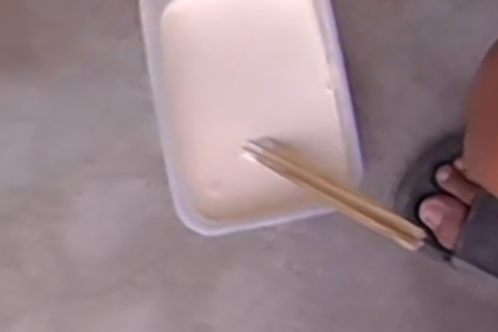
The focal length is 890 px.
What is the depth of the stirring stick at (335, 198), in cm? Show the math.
Opposite edges: (249, 141), (424, 244)
True span ~ 14.2 cm
Span in pixels = sqrt((424 - 249)**2 + (244 - 141)**2) = 203 px
Distance = focal length * true span / span in pixels = 890 * 14.2 / 203 = 62.3 cm
